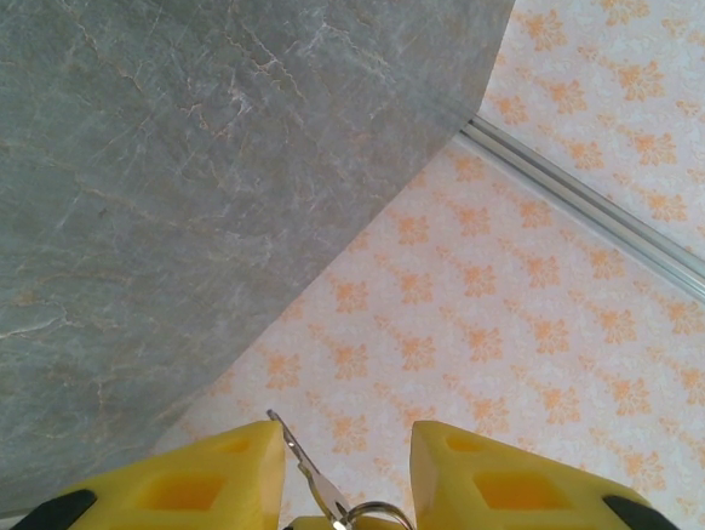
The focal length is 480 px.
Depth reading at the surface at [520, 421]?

Around 62.8 cm

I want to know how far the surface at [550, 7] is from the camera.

Around 54.9 cm

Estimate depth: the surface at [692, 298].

Around 68.0 cm

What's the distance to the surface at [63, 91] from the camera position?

Around 19.6 cm

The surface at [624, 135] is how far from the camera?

Around 61.0 cm

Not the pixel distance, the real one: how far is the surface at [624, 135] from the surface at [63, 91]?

Around 63.1 cm

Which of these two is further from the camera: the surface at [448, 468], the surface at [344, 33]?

The surface at [344, 33]

